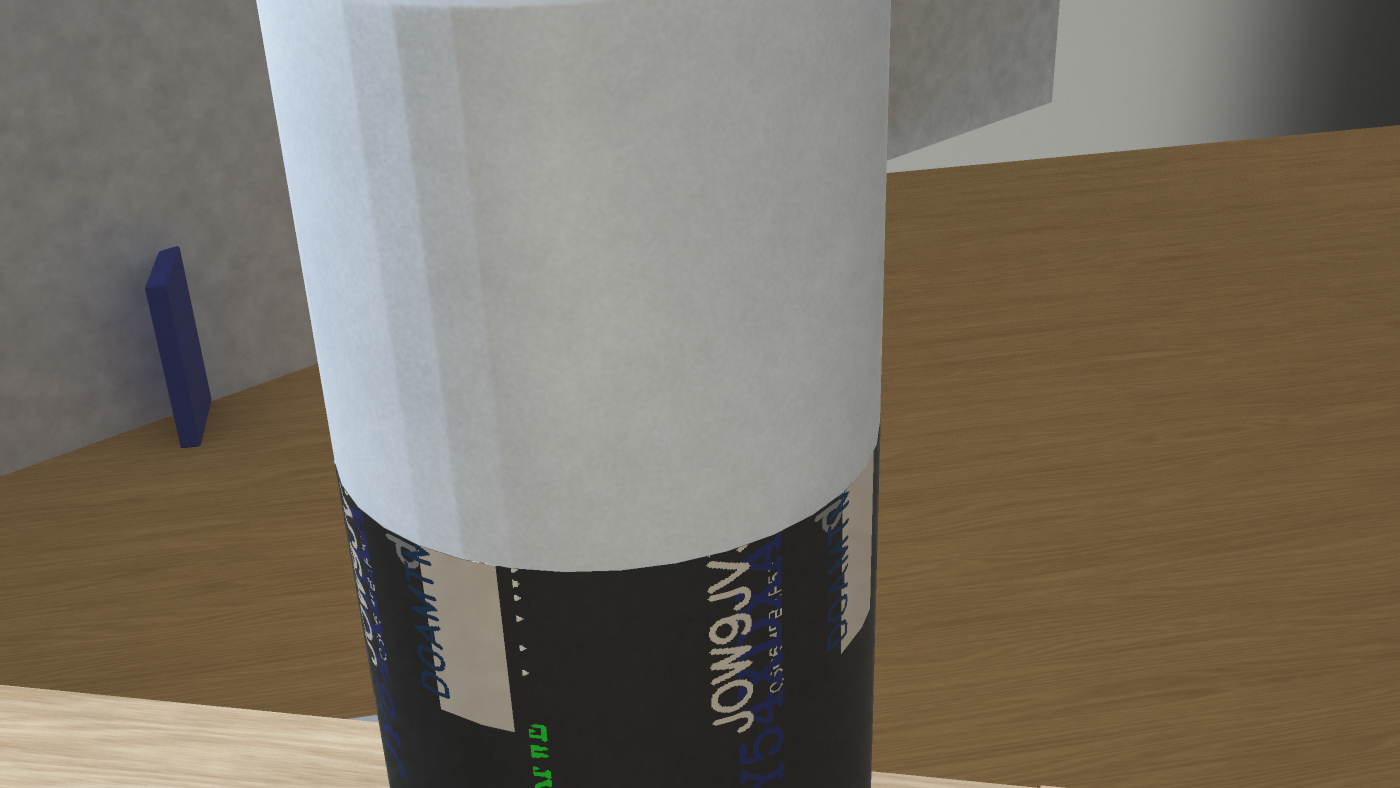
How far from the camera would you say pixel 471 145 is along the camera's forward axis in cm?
17.8

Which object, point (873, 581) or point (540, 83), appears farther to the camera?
point (873, 581)

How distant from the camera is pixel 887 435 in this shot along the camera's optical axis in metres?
3.412

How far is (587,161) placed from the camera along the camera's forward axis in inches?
7.02

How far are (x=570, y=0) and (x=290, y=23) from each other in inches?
1.58

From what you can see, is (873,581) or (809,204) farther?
(873,581)

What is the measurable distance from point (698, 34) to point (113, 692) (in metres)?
2.780

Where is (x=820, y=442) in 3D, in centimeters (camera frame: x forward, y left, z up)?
(21.3, -1.7, -0.7)

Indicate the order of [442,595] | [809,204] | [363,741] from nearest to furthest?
[809,204]
[442,595]
[363,741]

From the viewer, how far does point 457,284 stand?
7.41 inches

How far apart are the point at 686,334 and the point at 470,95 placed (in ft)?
0.133

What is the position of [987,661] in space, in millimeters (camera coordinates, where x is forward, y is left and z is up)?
(2678, -514, -479)

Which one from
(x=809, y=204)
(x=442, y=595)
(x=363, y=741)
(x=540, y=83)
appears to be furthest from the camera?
(x=363, y=741)

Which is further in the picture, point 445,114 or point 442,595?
point 442,595

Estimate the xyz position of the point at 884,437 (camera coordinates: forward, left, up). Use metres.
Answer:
(3.405, -0.420, -0.099)

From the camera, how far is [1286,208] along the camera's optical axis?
4568 mm

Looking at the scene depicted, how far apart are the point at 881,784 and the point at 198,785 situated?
18.0 cm

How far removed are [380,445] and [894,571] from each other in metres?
2.780

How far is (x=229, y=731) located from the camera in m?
0.415

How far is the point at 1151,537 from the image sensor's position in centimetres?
301.0

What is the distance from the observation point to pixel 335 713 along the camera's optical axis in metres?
2.611

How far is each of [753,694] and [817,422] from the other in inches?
1.71

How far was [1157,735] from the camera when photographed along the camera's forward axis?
8.170ft
